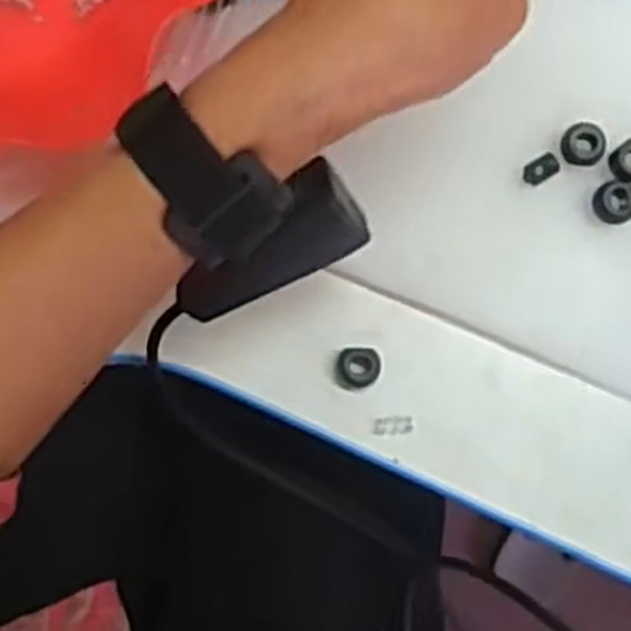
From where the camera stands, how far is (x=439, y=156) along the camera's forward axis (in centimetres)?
42.8

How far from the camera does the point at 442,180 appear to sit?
428 millimetres

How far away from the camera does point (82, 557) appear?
0.536 m

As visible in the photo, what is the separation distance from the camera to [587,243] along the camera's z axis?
1.409 ft

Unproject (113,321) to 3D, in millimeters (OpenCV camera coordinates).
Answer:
(-63, 2, 325)

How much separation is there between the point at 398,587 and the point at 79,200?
27.0 cm

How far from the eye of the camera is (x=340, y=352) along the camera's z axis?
0.432 metres

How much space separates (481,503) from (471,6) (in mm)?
207

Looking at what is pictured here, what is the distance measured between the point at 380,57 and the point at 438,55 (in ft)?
0.062

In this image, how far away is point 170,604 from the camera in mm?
543

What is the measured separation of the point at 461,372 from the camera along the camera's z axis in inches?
17.14

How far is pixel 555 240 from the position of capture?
16.92 inches

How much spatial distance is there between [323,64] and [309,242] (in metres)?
0.072

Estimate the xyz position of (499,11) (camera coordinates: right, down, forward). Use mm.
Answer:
(57, -94, 327)

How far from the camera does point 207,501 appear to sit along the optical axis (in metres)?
0.532

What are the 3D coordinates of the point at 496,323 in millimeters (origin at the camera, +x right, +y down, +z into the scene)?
(75, 4, 428)
